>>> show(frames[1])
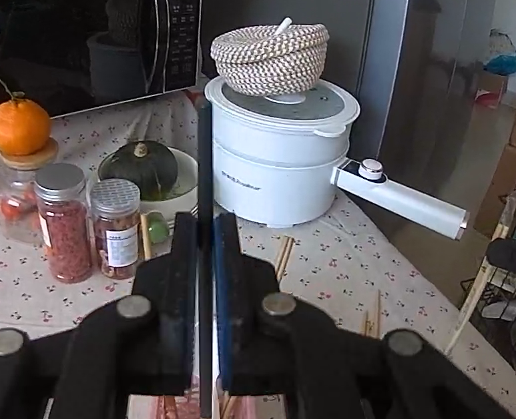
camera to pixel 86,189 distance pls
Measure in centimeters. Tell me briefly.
Somewhere near 43.1 cm.
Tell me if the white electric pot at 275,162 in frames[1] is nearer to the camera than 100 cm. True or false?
True
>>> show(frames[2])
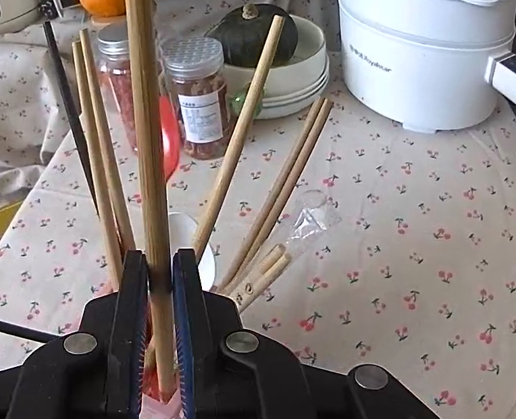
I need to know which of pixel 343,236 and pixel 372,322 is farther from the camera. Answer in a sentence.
Pixel 343,236 is the more distant one.
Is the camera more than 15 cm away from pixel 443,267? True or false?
True
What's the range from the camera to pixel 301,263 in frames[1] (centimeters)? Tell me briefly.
56.6 cm.
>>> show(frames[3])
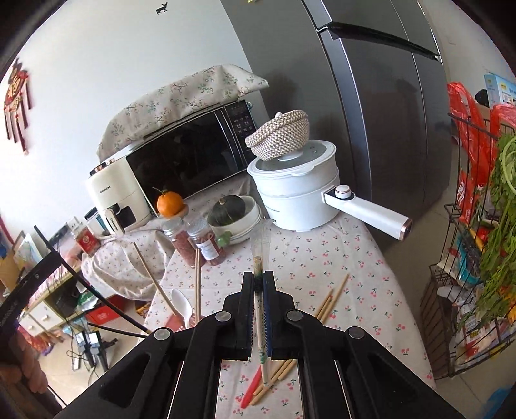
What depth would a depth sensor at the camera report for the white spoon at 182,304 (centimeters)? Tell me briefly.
Looks like 27.9 cm.
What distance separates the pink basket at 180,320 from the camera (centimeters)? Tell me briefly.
Around 30.2 cm.
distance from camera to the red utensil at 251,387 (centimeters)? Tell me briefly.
Roughly 23.9 cm from the viewpoint.
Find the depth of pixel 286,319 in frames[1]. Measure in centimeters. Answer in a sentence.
It's 8.3 cm away.
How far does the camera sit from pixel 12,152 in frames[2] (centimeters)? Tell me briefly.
Looks like 61.0 cm.
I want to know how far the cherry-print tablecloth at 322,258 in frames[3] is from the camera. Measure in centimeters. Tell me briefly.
Approximately 41.8 cm.
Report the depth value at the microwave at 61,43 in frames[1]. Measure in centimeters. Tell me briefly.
Maybe 51.3 cm.
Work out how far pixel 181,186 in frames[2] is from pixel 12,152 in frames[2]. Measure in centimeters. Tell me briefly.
Roughly 39.4 cm.
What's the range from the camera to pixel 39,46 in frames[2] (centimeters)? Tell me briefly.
Roughly 52.0 cm.
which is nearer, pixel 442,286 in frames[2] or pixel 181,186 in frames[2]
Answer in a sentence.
Pixel 442,286 in frames[2] is the nearer one.
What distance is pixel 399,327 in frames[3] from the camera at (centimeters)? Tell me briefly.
22.9 cm.
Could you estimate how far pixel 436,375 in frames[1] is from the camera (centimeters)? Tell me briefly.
Close to 6.7 cm.
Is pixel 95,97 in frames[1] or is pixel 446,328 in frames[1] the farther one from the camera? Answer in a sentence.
Pixel 95,97 in frames[1] is the farther one.
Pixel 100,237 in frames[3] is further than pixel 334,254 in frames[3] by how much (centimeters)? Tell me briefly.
Looks like 26.5 cm.
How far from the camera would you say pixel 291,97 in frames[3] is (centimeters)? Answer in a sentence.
I'd estimate 61.1 cm.
